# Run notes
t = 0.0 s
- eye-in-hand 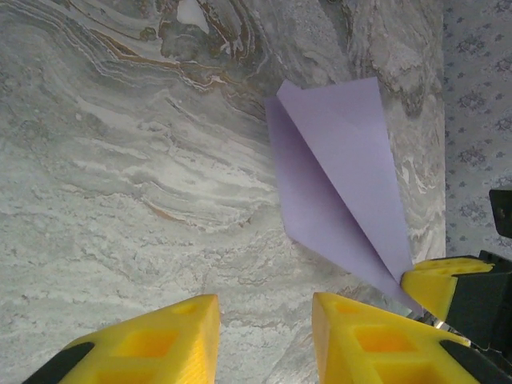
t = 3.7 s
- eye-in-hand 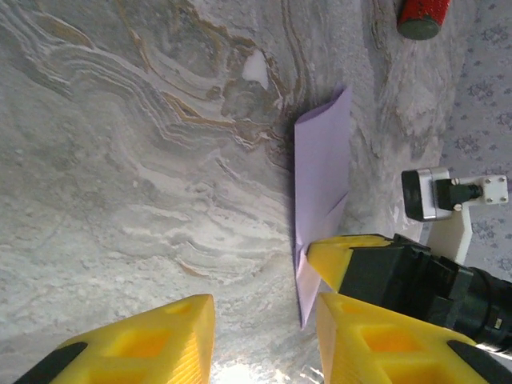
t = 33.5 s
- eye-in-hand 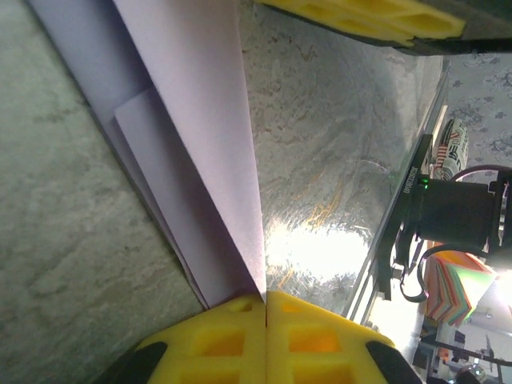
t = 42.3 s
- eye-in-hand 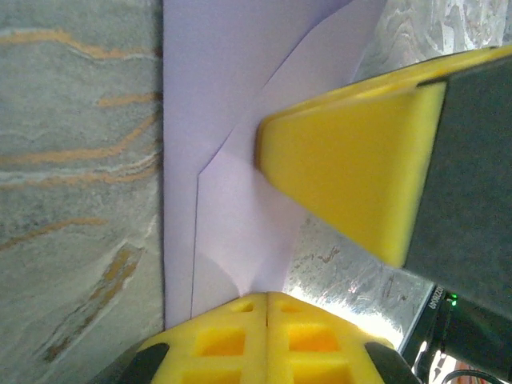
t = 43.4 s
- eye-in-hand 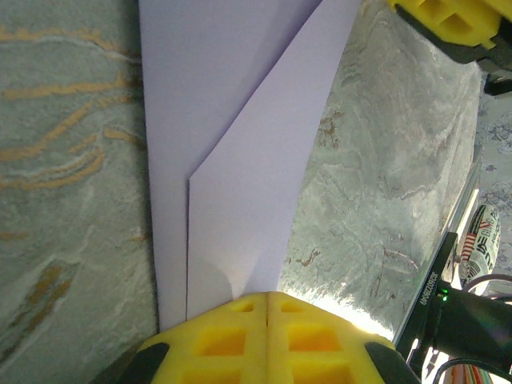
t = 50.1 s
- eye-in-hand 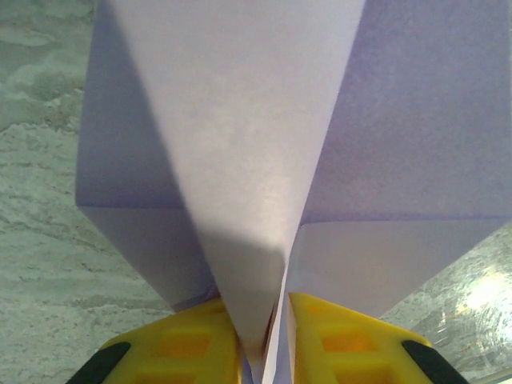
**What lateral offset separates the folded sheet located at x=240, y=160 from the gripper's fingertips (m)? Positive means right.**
-0.007

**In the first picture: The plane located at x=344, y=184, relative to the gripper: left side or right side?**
right

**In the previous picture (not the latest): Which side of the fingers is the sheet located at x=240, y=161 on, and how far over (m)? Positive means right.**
-0.006

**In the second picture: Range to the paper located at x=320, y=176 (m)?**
0.251

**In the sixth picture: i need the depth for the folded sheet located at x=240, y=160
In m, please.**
0.087

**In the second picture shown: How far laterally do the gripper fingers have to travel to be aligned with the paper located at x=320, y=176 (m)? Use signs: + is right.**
0.045

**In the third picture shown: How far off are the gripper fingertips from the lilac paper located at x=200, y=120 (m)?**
0.058

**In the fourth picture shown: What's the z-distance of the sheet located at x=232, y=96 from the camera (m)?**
0.074

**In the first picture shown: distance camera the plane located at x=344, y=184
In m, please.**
0.228

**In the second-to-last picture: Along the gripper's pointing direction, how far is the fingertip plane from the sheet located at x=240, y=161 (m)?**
0.006

